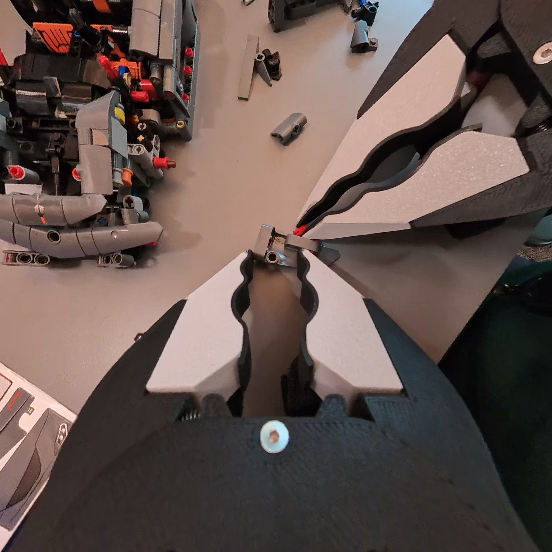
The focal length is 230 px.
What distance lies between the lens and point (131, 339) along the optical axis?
0.472 ft

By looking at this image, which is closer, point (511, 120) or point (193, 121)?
point (511, 120)

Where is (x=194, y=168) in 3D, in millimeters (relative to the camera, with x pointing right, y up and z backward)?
(-58, 77, -166)

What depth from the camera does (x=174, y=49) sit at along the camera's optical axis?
0.139 m

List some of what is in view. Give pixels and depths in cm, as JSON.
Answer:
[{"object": "instruction sheet", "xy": [18, 433], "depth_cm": 13.2}, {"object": "grey connector", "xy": [289, 128], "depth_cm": 16.3}, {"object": "pin", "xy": [300, 230], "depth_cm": 15.3}]

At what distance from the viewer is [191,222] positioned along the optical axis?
0.159m

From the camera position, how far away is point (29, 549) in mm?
39

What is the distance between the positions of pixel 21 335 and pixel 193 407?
0.510 ft

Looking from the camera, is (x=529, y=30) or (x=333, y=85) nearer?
(x=529, y=30)

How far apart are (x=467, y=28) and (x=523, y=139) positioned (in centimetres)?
4.7

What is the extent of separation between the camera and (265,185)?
6.49 inches

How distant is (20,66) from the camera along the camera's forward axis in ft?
0.414

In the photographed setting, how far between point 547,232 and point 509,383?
4.169 ft

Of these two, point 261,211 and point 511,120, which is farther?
point 261,211

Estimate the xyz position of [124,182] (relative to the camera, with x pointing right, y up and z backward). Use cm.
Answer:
(-8.8, 5.5, -13.5)

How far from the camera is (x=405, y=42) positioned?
0.100 m

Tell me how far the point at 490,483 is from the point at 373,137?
0.416ft

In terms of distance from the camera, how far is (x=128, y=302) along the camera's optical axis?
148mm
